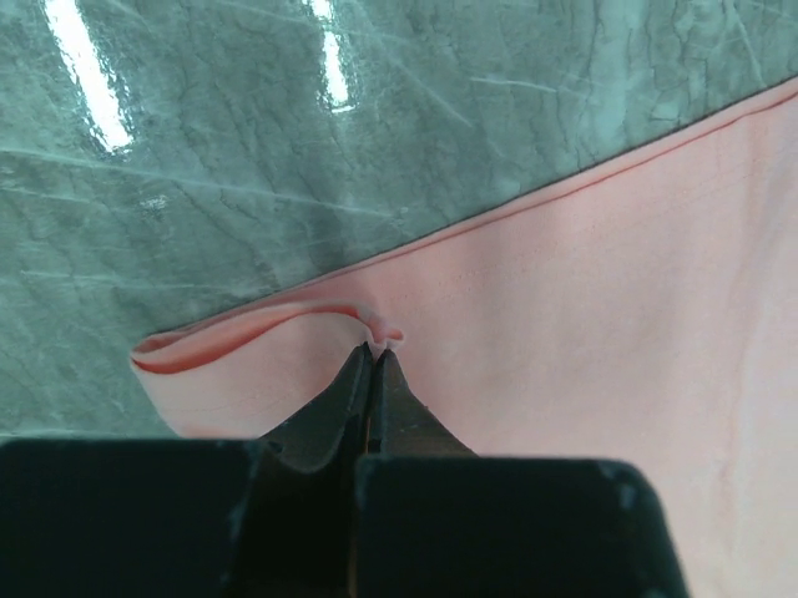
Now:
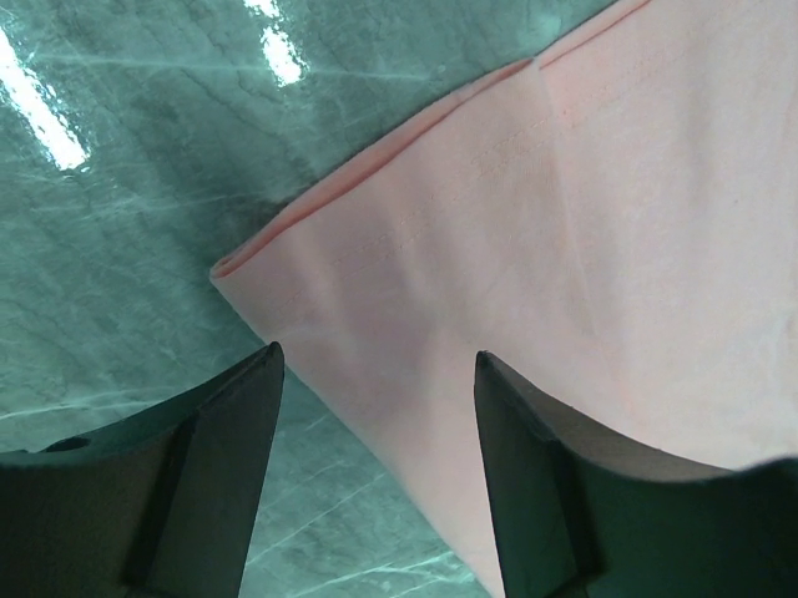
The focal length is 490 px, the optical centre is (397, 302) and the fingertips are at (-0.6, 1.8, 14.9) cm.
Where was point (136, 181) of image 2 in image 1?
[117, 262]
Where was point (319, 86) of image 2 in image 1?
[291, 210]
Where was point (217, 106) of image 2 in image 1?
[198, 213]
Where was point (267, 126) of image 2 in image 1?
[240, 235]
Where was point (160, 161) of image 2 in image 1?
[140, 249]
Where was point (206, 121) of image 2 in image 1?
[186, 224]
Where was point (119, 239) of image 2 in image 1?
[92, 306]
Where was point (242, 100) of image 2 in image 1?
[221, 212]
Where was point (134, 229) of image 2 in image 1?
[107, 300]
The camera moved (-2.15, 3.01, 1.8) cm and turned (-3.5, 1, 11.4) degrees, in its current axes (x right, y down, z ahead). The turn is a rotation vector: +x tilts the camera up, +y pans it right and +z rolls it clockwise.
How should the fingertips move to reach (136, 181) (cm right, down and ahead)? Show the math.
In image 1: (117, 262)
Lens distortion: small
With the camera's turn undone = (117, 262) rotated by (3.5, -1, -11.4) degrees = (99, 289)
Shift in y = 289 - 181 = 108 px
Pixels from centre = 289 - 302 = -13 px
Depth = (focal length * move down - pixels from centre * move ahead) / shift = (490 * 3.01 - (-13) * 1.8) / 108 = (1474.9 - (-23.4)) / 108 = 1498.3 / 108 = 13.9 cm
Right of the camera = (x - centre x) * depth / focal length = (136 - 397) * 13.9 / 490 = -7.4 cm
Down from the camera = (y - centre y) * depth / focal length = (181 - 302) * 13.9 / 490 = -3.4 cm
From the fingertips = (right, down, depth) - fingertips = (-7.4, -3.4, 13.9) - (-0.6, 1.8, 14.9) = (-6.8, -5.2, -1.0) cm
Between the fingers? no
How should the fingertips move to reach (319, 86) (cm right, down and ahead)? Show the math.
In image 1: (291, 210)
Lens distortion: small
With the camera's turn undone = (291, 210) rotated by (3.5, -1, -11.4) degrees = (261, 203)
Shift in y = 203 - 86 = 117 px
Pixels from centre = 203 - 302 = -99 px
Depth = (focal length * move down - pixels from centre * move ahead) / shift = (490 * 3.01 - (-99) * 1.8) / 117 = (1474.9 - (-178.2)) / 117 = 1653.1 / 117 = 14.1 cm
Right of the camera = (x - centre x) * depth / focal length = (319 - 397) * 14.1 / 490 = -2.2 cm
Down from the camera = (y - centre y) * depth / focal length = (86 - 302) * 14.1 / 490 = -6.2 cm
From the fingertips = (right, down, depth) - fingertips = (-2.2, -6.2, 14.1) - (-0.6, 1.8, 14.9) = (-1.6, -8.0, -0.8) cm
Between the fingers? no
